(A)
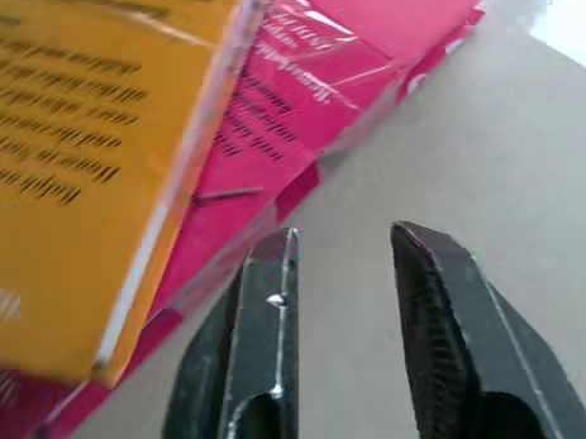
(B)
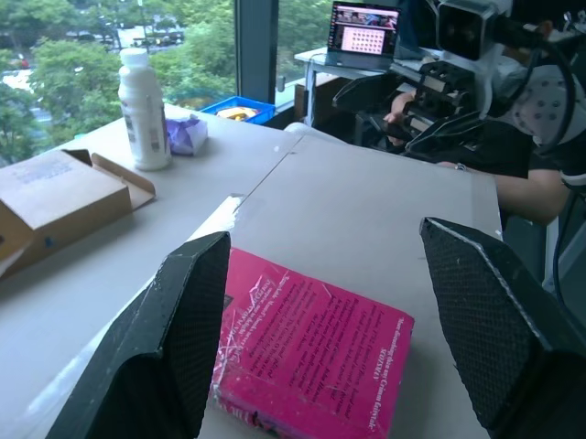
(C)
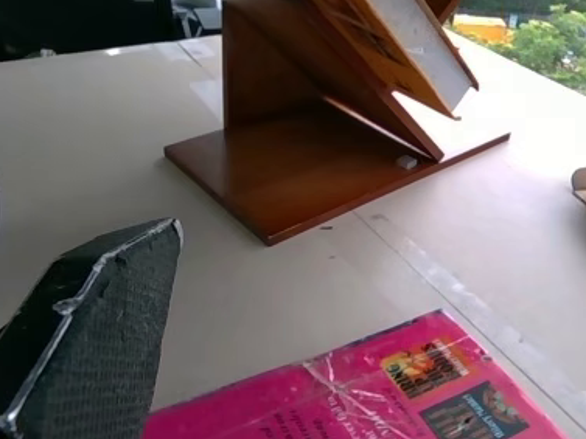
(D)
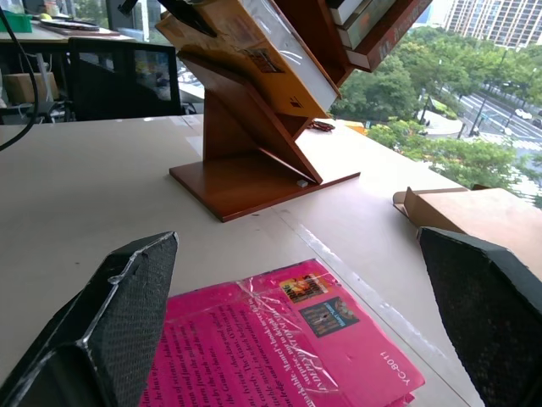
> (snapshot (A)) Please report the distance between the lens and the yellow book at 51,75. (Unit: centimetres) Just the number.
12.4
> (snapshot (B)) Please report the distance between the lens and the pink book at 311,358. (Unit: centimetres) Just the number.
30.1
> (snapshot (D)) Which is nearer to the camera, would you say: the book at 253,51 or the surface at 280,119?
book at 253,51
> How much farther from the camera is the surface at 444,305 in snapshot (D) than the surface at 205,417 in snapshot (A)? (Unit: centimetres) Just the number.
2.7
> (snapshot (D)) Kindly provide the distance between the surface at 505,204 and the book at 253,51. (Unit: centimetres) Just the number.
38.3
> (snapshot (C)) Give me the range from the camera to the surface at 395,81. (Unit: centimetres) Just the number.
39.6
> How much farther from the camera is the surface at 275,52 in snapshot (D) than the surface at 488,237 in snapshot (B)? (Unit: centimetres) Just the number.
21.6
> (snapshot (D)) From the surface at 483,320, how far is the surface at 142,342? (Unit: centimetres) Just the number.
7.4
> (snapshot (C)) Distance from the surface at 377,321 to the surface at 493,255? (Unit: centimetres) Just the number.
10.7
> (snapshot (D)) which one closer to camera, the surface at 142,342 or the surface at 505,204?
surface at 142,342
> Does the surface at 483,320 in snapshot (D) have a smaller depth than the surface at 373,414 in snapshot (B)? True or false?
True.
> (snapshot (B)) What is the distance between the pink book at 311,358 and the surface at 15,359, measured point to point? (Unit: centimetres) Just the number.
25.3
